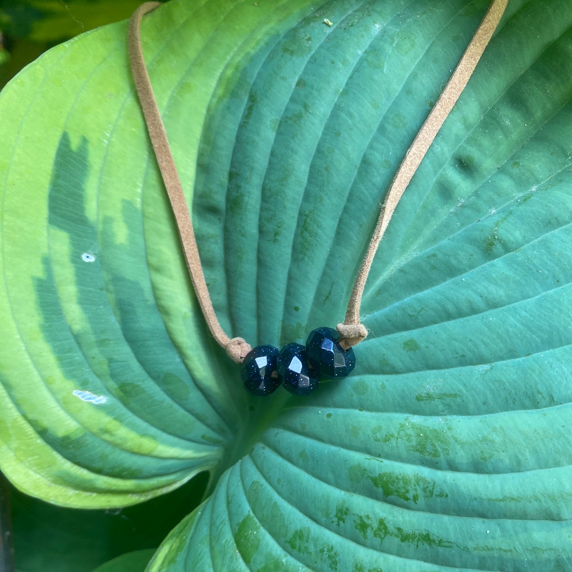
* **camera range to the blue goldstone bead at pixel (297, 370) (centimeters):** 14
